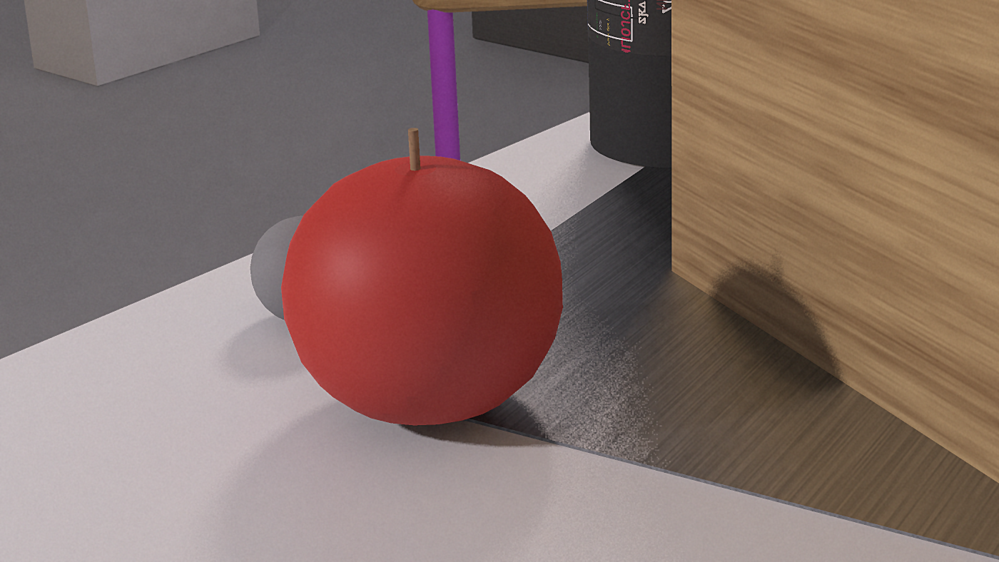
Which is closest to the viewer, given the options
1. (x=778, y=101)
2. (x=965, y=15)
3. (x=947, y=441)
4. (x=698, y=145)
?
(x=965, y=15)

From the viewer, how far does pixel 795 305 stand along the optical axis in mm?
485

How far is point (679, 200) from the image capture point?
0.529 metres

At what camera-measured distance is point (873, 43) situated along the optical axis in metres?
0.429

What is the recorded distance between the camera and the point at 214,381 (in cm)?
48.9

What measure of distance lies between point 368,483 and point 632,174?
8.60 inches

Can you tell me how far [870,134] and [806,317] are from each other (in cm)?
6.3

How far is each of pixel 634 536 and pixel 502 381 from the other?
5.3cm

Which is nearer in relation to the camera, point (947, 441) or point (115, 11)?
point (947, 441)

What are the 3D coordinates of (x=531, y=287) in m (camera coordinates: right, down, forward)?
(0.008, 0.002, 0.434)

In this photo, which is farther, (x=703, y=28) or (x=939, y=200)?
(x=703, y=28)

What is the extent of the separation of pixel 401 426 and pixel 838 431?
110 millimetres

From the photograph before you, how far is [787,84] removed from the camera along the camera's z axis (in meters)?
0.466

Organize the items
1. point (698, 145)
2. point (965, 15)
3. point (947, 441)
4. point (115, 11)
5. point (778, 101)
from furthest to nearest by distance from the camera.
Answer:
point (115, 11) > point (698, 145) > point (778, 101) > point (947, 441) > point (965, 15)

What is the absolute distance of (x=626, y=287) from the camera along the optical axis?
0.532 meters

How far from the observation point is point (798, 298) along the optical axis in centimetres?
48.3

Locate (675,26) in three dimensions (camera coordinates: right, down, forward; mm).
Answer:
(50, -72, 510)

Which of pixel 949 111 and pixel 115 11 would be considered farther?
pixel 115 11

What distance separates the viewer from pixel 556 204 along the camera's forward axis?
59.9cm

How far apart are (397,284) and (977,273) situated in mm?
133

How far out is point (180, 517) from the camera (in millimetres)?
425

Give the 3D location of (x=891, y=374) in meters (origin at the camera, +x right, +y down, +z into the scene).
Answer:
(0.098, 0.023, 0.452)

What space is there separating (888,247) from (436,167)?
0.112m
